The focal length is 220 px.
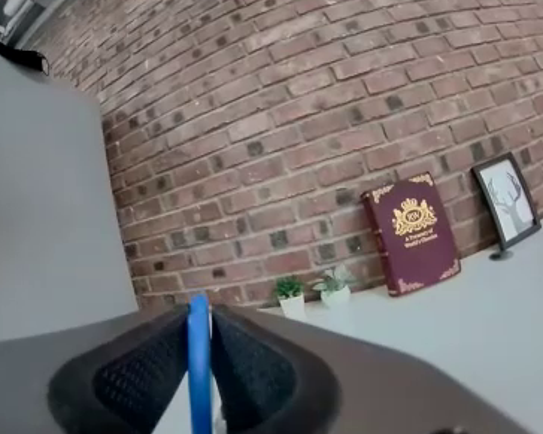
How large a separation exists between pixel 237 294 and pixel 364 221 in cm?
36.5

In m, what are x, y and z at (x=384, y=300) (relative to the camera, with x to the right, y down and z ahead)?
(0.240, 0.173, 0.469)

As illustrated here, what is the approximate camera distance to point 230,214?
58.1 cm

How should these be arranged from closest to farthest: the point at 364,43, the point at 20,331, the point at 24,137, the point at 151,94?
1. the point at 20,331
2. the point at 24,137
3. the point at 364,43
4. the point at 151,94

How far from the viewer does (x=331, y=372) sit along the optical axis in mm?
56

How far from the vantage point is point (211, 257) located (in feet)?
1.950

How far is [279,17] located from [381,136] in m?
0.434

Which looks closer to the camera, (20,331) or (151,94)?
(20,331)

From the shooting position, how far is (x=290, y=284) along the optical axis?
0.519 m

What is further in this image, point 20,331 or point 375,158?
point 375,158

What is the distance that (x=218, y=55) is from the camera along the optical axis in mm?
550

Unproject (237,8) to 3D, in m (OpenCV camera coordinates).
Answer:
(-0.059, -0.640, 0.530)

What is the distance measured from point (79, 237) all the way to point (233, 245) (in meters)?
0.394

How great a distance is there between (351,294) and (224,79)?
643 mm

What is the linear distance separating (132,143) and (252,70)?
1.444ft

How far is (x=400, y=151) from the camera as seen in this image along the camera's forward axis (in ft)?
1.720

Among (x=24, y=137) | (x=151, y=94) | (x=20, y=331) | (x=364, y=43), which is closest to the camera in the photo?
(x=20, y=331)

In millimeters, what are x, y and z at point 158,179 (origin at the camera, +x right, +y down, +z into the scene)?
(-327, -109, 598)

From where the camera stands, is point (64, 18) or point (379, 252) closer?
point (379, 252)

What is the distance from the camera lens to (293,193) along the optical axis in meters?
0.559

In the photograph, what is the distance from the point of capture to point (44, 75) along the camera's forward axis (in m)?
0.322

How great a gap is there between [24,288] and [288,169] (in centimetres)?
64.0

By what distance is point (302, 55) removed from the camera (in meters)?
0.528
